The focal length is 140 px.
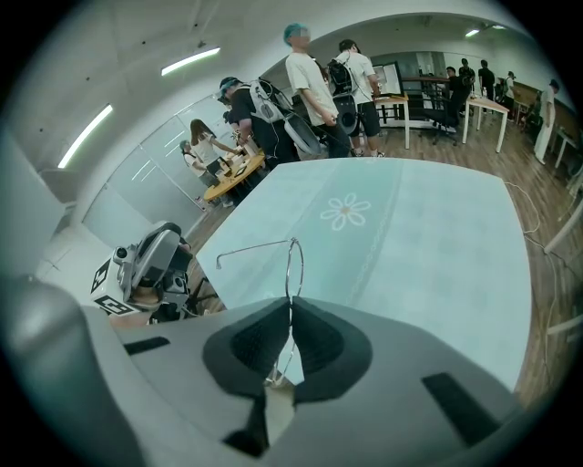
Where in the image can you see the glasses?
(294, 265)

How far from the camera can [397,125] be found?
1857 millimetres

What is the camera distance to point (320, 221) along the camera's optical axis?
43.3 cm

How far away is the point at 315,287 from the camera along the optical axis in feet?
1.040

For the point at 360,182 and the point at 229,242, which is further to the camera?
the point at 229,242

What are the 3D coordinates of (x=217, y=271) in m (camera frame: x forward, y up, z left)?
(0.511, -0.162, 0.301)

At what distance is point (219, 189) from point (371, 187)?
1.377 metres

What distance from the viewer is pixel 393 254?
0.276 meters

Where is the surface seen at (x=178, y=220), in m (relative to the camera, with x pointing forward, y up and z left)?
(2.791, 0.278, 2.715)

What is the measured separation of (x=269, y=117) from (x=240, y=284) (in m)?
1.220

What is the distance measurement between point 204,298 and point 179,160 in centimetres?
306.7

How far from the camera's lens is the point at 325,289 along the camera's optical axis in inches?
11.97

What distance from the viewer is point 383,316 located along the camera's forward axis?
0.713ft

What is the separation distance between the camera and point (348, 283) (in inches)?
11.38

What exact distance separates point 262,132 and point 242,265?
1.157 m

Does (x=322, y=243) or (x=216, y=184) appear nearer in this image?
(x=322, y=243)

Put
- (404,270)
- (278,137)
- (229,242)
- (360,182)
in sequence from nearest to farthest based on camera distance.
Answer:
(404,270)
(360,182)
(229,242)
(278,137)

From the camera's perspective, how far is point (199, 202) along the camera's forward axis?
9.914 feet
